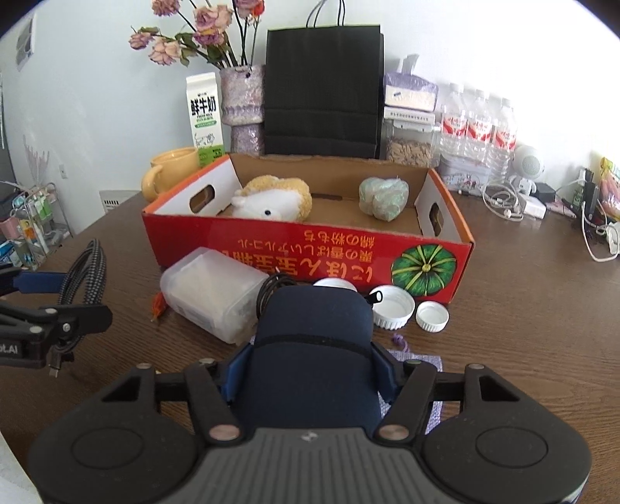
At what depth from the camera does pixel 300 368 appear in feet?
0.347

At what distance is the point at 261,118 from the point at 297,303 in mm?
596

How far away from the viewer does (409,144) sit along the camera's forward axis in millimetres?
506

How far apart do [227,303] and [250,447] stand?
16.9 cm

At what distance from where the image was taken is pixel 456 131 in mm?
503

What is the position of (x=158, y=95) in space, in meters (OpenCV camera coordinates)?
(-0.494, -0.599, 0.700)

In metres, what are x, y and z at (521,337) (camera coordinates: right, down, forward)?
(0.206, 0.056, 0.221)

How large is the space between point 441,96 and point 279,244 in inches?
21.75

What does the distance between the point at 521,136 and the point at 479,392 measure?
2.336ft

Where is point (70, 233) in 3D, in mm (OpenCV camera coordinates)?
(-1519, -293, 1341)

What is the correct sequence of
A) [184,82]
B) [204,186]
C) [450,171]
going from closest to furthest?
[204,186], [450,171], [184,82]

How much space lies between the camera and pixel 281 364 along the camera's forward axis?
0.108 meters

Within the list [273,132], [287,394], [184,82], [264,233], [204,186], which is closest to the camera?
[287,394]

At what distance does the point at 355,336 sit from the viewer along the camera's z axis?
0.405 feet

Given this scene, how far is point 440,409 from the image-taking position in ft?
0.571

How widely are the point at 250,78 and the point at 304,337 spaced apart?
2.067 feet

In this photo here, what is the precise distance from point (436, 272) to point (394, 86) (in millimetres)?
403

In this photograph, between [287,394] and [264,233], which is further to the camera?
[264,233]

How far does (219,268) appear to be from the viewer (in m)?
0.237

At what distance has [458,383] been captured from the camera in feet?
0.271

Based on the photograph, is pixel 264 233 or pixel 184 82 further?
pixel 184 82

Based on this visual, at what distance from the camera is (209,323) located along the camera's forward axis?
0.696 ft
